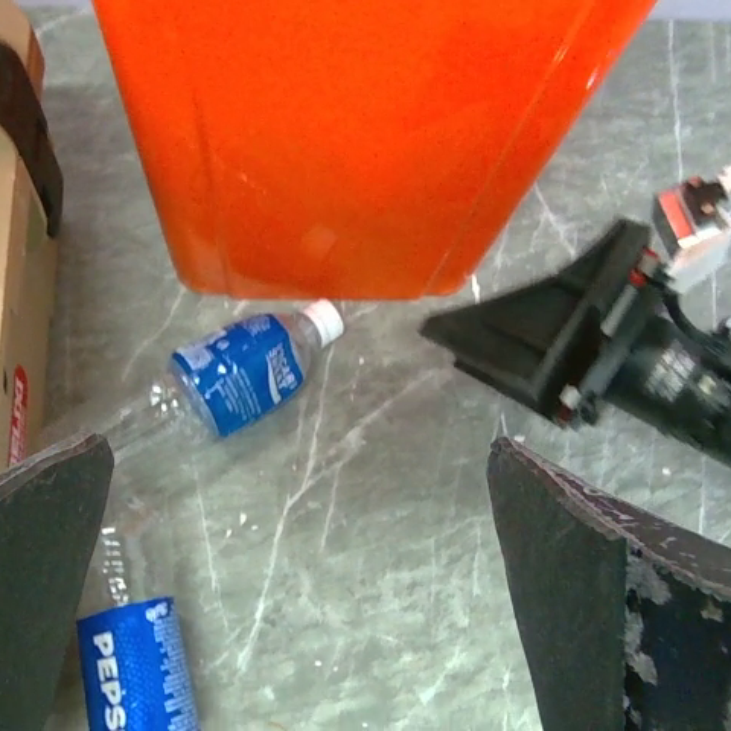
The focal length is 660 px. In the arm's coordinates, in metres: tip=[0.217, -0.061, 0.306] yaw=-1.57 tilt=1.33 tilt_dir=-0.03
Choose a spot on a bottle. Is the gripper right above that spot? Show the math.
Bottle: pixel (233, 373)
Where the gripper would land: (258, 596)
Error right in the image ≈ -0.024 m
Error up in the image ≈ 0.127 m
Image right, in the arm's axes = (cos(yaw), sin(yaw)) = (cos(-1.57), sin(-1.57)) = (0.001, -1.000)
Image up, in the arm's axes = (-sin(yaw), cos(yaw)) = (1.000, 0.001)
Move = error right × image right + error up × image up = -0.024 × (0.001, -1.000) + 0.127 × (1.000, 0.001) = (0.127, 0.024) m
New position = tip + move = (0.217, -0.061) + (0.127, 0.024) = (0.344, -0.037) m
Distance to move = √(0.127² + 0.024²) = 0.129 m
Lined up (within 0.02 m)? 0.129 ≥ 0.02, so no
